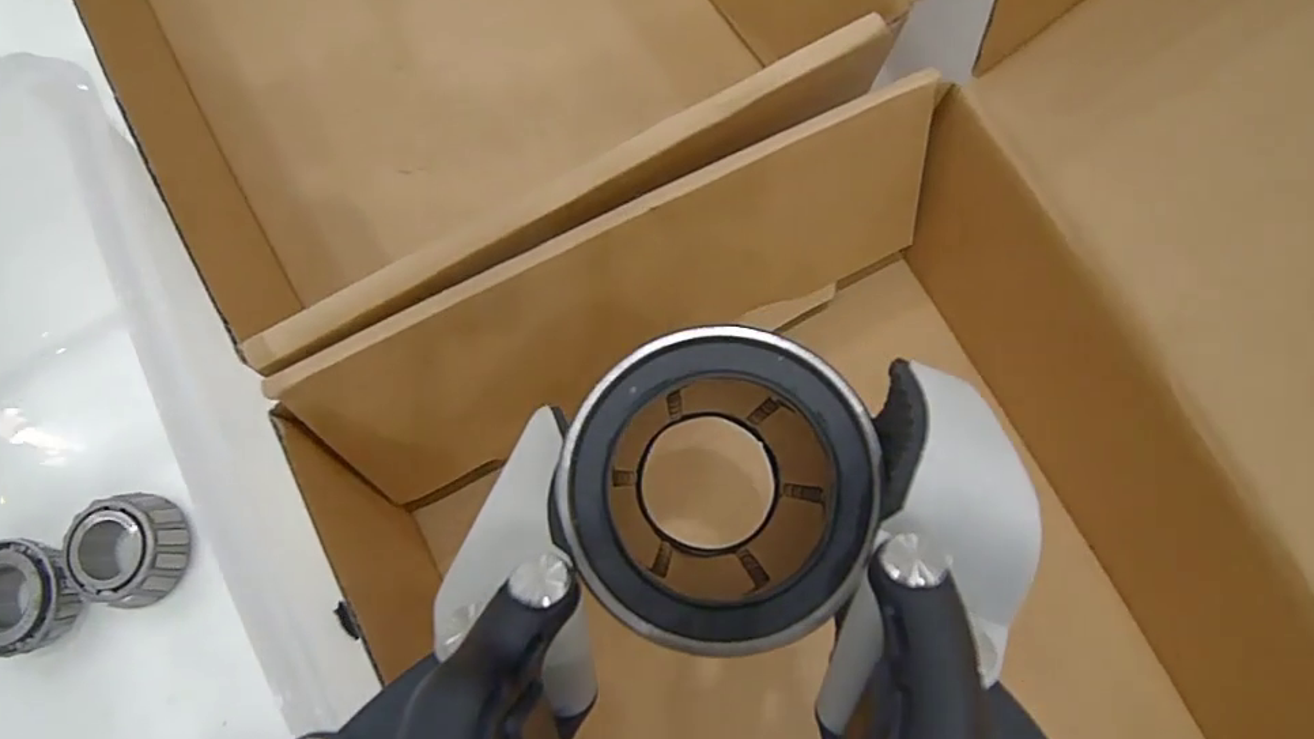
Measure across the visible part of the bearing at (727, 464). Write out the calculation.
Real size ~ 5.1 cm
Opposite edges: (670, 647), (770, 332)
Size in pixels = sqrt((770 - 670)**2 + (647 - 332)**2) = 330 px
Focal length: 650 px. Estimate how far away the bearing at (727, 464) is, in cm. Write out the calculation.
Distance from the camera = focal length * real size / size in pixels = 650 * 5.1 / 330 = 10.0 cm
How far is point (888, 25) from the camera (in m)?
0.191
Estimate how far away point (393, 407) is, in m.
0.181
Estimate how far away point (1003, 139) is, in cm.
17.5
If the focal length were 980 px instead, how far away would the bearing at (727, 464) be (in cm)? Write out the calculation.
Distance from the camera = focal length * real size / size in pixels = 980 * 5.1 / 330 = 15.1 cm
